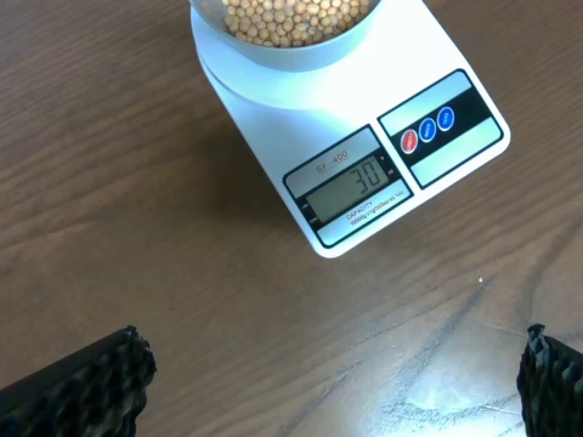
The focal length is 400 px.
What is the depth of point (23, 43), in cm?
29.6
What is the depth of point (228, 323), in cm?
26.1
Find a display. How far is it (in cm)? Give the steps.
Pixel: (363, 177)
Edge pixels: (313, 210), (382, 168)
Size in the image = sqrt((382 - 313)^2 + (210 - 168)^2) = 81 px
Actual size ≈ 5.2 cm
Depth = focal length * actual size / size in the image = 400 * 5.2 / 81 = 25.7 cm
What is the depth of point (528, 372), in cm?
9.6
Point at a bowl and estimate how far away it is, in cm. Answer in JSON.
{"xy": [306, 58], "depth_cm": 21.8}
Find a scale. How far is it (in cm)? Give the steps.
Pixel: (368, 129)
Edge pixels: (249, 143), (439, 25)
Size in the image = sqrt((439 - 249)^2 + (143 - 25)^2) = 224 px
Actual size ≈ 15.0 cm
Depth = focal length * actual size / size in the image = 400 * 15.0 / 224 = 26.8 cm
